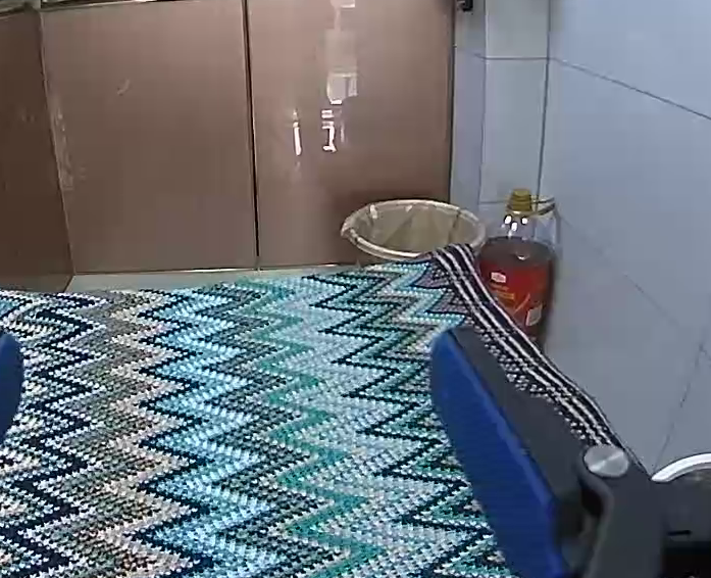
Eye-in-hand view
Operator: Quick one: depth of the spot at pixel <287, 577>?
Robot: It's about 325 mm away.
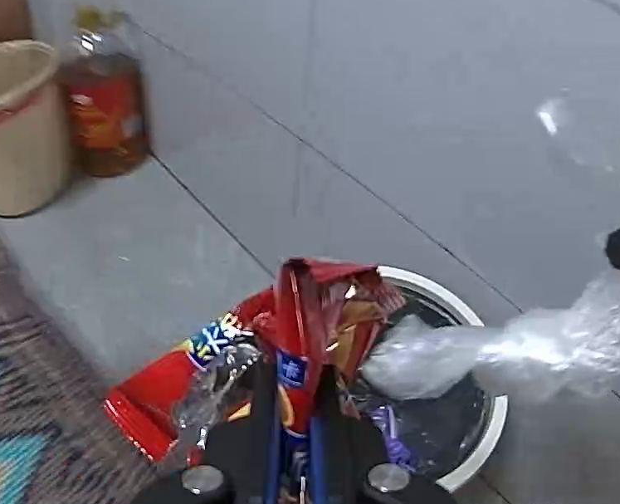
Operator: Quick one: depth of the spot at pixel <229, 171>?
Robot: It's about 832 mm away.
